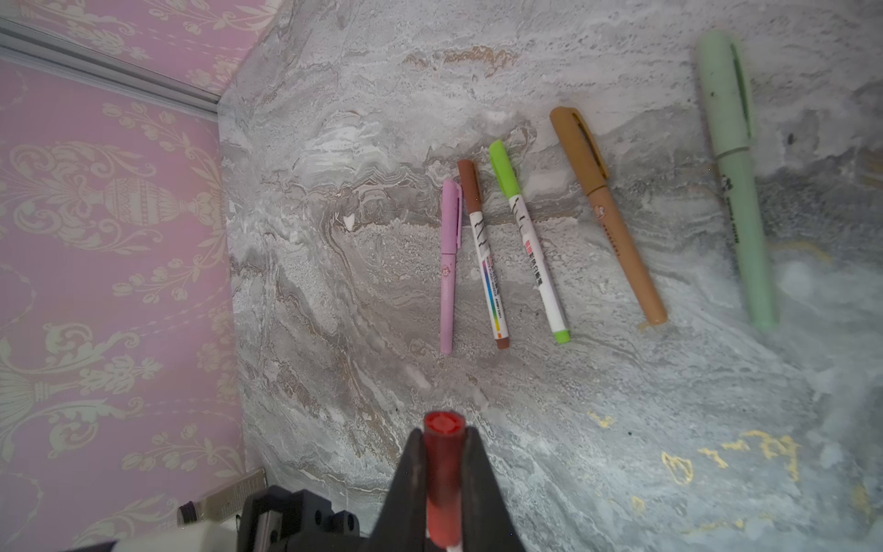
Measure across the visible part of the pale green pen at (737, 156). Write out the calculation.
True size ≈ 13.9 cm
Edge pixels: (716, 30), (766, 330)
Apparent size = √((766 - 716)² + (330 - 30)²) = 304 px
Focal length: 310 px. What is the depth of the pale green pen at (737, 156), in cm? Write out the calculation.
Depth = focal length · true size / apparent size = 310 · 13.9 / 304 = 14.2 cm
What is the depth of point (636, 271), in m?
0.177
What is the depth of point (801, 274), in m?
0.145
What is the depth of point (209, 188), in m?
0.642
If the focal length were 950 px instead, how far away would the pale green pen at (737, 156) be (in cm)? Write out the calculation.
Depth = focal length · true size / apparent size = 950 · 13.9 / 304 = 43.4 cm
